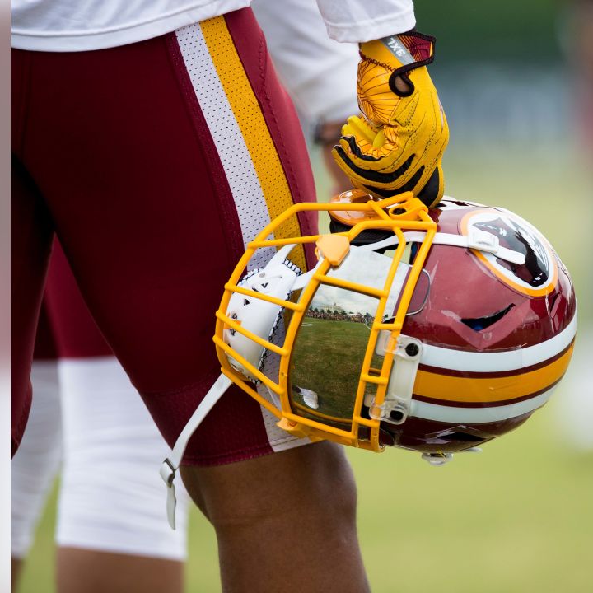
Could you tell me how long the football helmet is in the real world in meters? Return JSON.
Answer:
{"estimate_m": 0.31}
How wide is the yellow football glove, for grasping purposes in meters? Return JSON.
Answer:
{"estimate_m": 0.09}
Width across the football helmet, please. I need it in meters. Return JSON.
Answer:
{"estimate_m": 0.21}
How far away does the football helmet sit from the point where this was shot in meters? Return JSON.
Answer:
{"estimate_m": 1.43}
